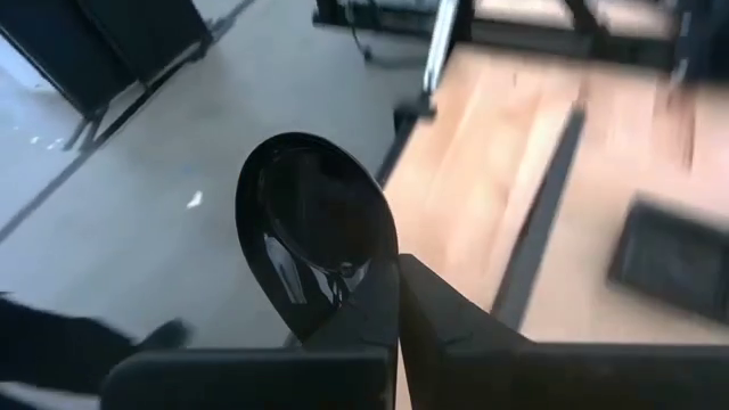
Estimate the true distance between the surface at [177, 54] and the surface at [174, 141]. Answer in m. 0.66
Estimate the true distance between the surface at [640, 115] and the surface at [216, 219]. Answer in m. 1.61
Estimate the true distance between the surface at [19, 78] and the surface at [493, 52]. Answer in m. 3.14
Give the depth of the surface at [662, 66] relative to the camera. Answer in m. 0.51
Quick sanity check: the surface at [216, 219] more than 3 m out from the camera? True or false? False
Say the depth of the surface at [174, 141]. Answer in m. 2.04
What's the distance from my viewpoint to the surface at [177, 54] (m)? 2.29
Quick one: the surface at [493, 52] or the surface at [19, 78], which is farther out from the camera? surface at [19, 78]
